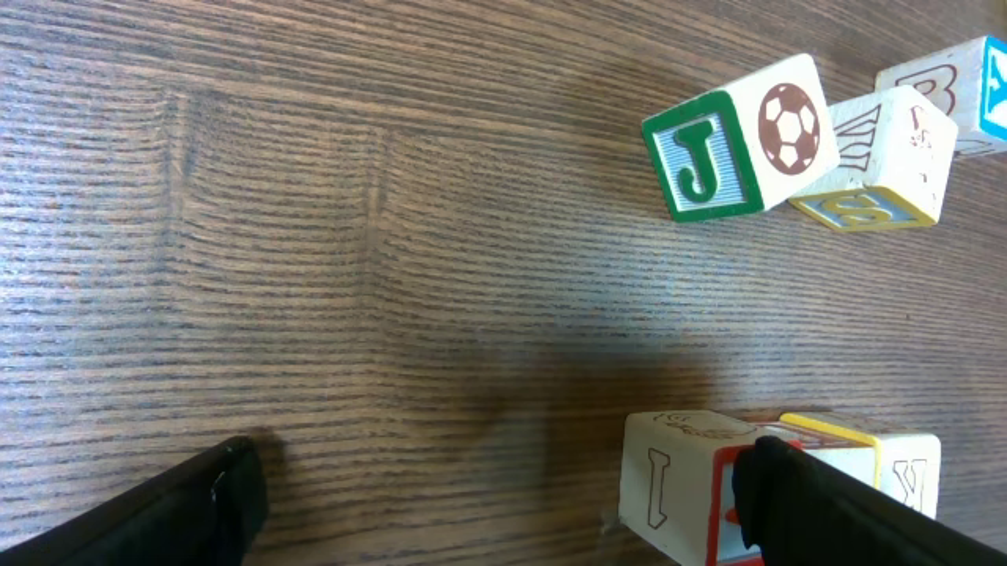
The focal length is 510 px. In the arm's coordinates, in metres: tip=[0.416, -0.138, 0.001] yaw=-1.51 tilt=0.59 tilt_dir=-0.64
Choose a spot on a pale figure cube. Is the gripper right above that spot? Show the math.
Pale figure cube: pixel (878, 194)
Where the gripper would land: (461, 429)
Offset right in the picture ≈ 0.112 m
Offset up in the picture ≈ 0.059 m
Picture right, in the arm's axes = (cos(yaw), sin(yaw)) = (cos(-1.51), sin(-1.51)) = (0.061, -0.998)
Picture up, in the arm's axes = (-sin(yaw), cos(yaw)) = (0.998, 0.061)
Move = offset right · picture right + offset up · picture up = 0.112 · (0.061, -0.998) + 0.059 · (0.998, 0.061) = (0.066, -0.108) m
New position = tip + move = (0.416, -0.138) + (0.066, -0.108) = (0.482, -0.246) m
Length of the move = √(0.066² + (-0.108)²) = 0.127 m
Lined up (within 0.02 m)? 0.127 ≥ 0.02, so no
